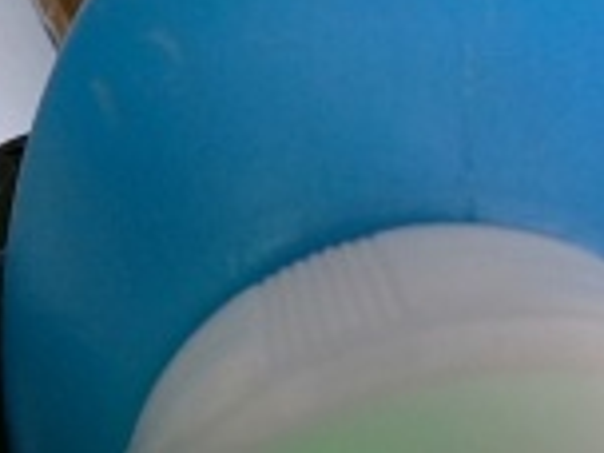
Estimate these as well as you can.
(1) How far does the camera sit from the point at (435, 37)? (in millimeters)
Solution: Roughly 82 mm from the viewpoint.
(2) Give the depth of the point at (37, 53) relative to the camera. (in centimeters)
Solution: 40.8 cm from the camera.
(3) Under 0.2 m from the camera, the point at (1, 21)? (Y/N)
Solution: N
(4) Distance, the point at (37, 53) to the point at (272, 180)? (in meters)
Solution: It's about 0.360 m.
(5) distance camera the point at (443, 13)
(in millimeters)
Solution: Somewhere near 83 mm.
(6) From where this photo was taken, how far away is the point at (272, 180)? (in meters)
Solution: Depth: 0.080 m.
